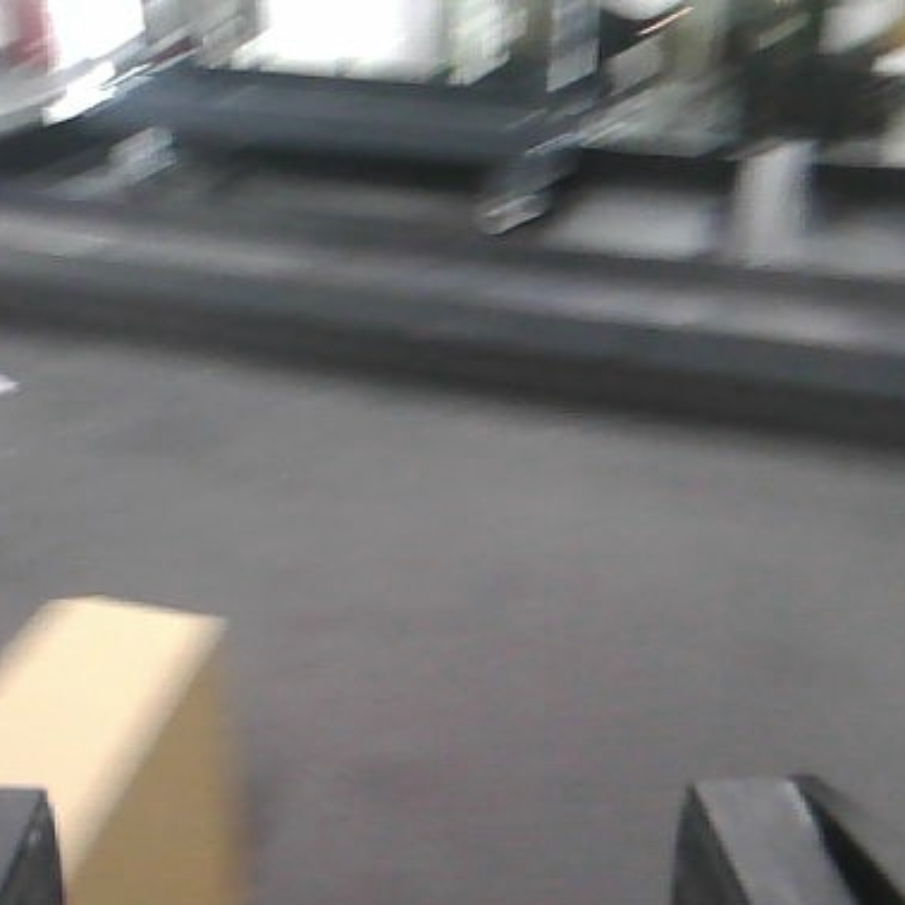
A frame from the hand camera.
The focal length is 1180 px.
distance, fingertips to the box at pixel x=103, y=791 ... 253 millimeters
